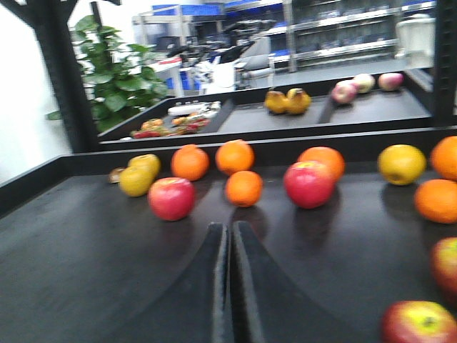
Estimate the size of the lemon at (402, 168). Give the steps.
Actual size ~ 8.4 cm
Endpoints: (402, 144), (402, 185)
Size in pixels = 185 - 144 = 41 px
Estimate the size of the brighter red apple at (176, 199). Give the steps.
Actual size ~ 9.7 cm
Endpoints: (148, 199), (194, 199)
Size in pixels = 194 - 148 = 46 px
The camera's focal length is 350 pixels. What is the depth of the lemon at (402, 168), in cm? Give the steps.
Depth = focal length * actual size / size in pixels = 350 * 8.4 / 41 = 71.7 cm
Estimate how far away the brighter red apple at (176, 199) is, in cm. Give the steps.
Depth = focal length * actual size / size in pixels = 350 * 9.7 / 46 = 73.8 cm
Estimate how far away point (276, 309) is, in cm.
7.0
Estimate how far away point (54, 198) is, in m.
1.001
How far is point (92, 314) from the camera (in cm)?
52.9
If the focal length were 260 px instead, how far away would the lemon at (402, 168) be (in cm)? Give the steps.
Depth = focal length * actual size / size in pixels = 260 * 8.4 / 41 = 53.3 cm
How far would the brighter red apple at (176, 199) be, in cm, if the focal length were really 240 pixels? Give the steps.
Depth = focal length * actual size / size in pixels = 240 * 9.7 / 46 = 50.6 cm
